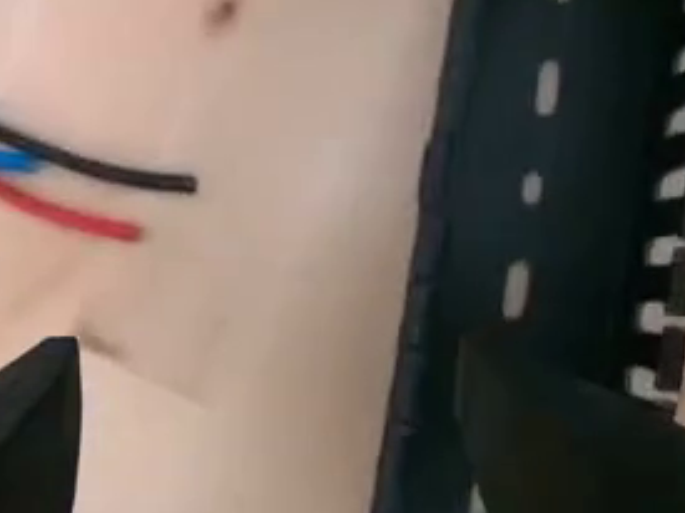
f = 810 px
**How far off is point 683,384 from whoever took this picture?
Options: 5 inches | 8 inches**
8 inches

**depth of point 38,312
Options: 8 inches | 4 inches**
8 inches

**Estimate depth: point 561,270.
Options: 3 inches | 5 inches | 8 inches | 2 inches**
8 inches

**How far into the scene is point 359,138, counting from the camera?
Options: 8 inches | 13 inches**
8 inches

